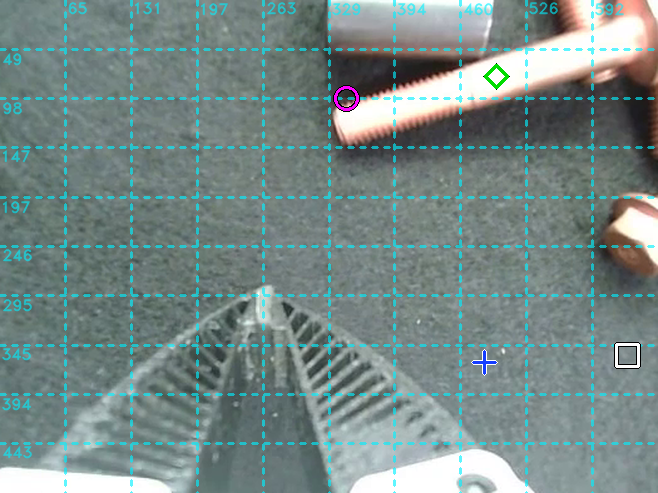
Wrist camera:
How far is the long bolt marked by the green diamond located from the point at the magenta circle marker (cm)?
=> 3 centimeters
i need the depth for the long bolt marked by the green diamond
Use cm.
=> 12 centimeters
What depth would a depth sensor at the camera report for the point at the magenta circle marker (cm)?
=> 13 centimeters
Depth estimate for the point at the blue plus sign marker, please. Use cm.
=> 13 centimeters
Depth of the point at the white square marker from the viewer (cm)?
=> 13 centimeters
